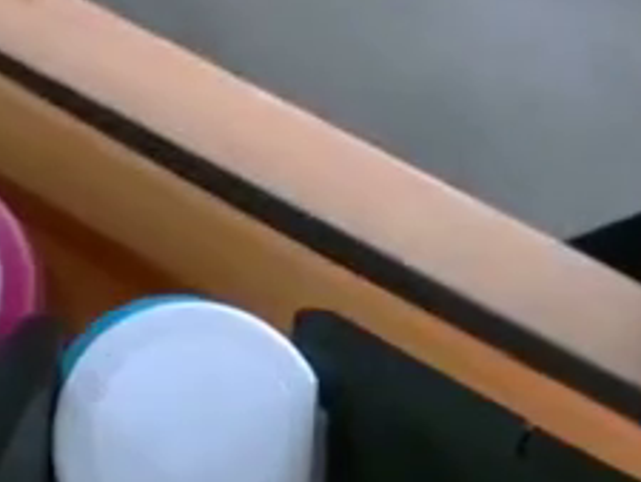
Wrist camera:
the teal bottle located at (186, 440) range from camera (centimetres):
9.0
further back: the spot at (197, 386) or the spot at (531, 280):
spot at (531, 280)
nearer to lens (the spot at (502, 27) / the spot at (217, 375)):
spot at (217, 375)
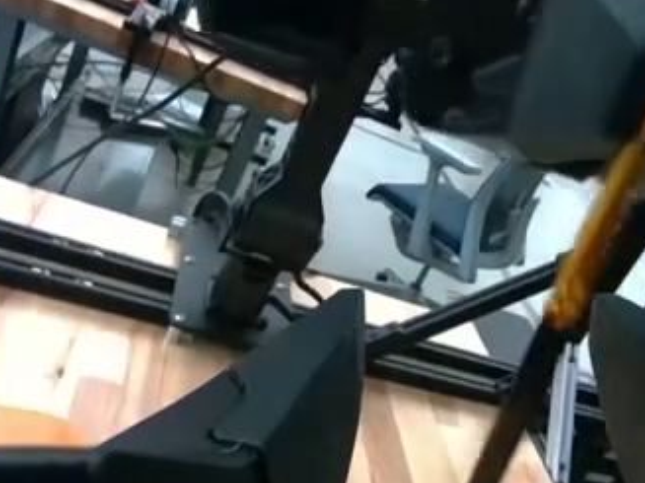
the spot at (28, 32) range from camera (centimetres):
156.8
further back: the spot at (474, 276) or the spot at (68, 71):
spot at (68, 71)
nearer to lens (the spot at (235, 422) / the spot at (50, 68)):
spot at (235, 422)
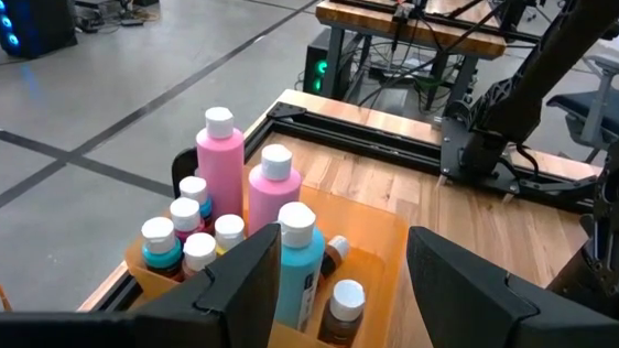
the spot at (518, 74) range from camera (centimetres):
47.3
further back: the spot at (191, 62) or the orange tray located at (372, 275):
spot at (191, 62)
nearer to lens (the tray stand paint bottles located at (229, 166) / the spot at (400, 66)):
tray stand paint bottles located at (229, 166)
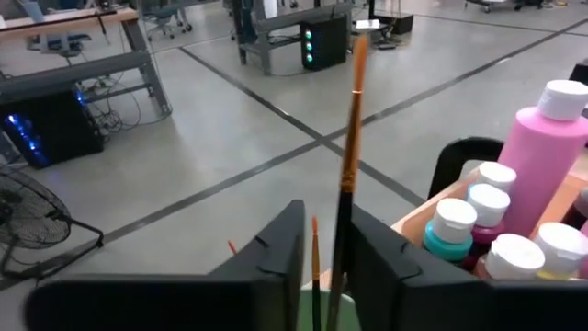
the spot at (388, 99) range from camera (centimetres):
245.8
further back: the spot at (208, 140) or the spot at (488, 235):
spot at (208, 140)
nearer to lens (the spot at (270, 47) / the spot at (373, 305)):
spot at (373, 305)
